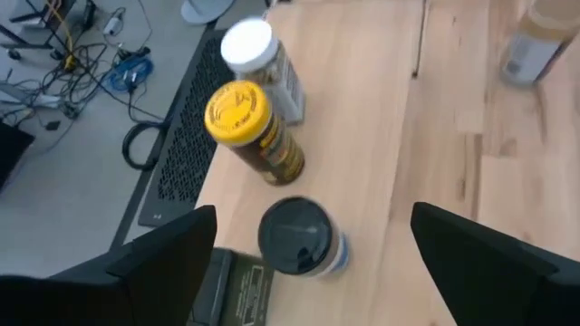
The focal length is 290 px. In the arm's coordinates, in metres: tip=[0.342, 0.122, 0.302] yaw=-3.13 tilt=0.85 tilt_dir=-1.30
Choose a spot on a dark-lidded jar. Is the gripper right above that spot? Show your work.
Dark-lidded jar: at (294, 236)
Going straight down, the gripper lands at: (359, 270)
Offset right in the image ≈ -0.025 m
Offset up in the image ≈ 0.007 m
Image right, in the arm's axes = (cos(yaw), sin(yaw)) = (cos(-3.13), sin(-3.13)) = (-1.000, -0.012)
Image up, in the arm's axes = (-sin(yaw), cos(yaw)) = (0.012, -1.000)
Move = offset right × image right + offset up × image up = -0.025 × (-1.000, -0.012) + 0.007 × (0.012, -1.000) = (0.025, -0.007) m
Goal = tip + move = (0.342, 0.122) + (0.025, -0.007) = (0.367, 0.115) m
Length of the move = √(0.025² + (-0.007)²) = 0.026 m
Lined up (within 0.02 m)? 0.026 ≥ 0.02, so no
